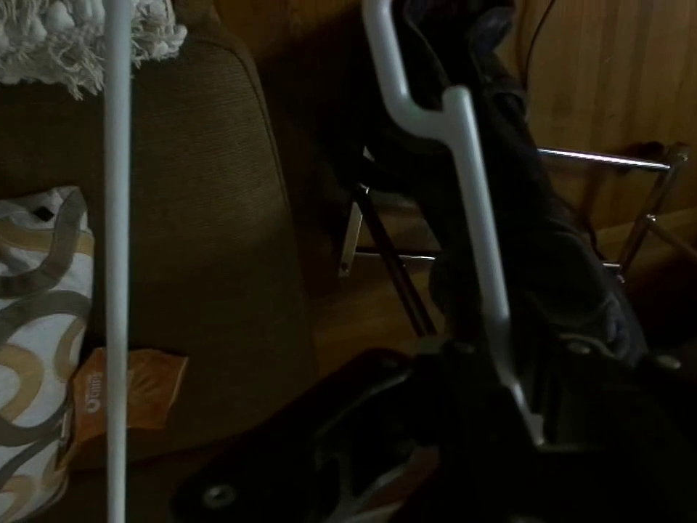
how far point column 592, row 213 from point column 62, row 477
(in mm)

1195 millimeters.

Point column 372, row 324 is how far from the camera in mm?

1313 millimeters.

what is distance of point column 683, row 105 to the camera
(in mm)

1172 millimeters.

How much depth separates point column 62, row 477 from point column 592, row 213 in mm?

657 millimeters.

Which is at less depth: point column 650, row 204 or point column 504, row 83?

Point column 504, row 83.

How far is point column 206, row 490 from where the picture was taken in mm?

85 millimeters.

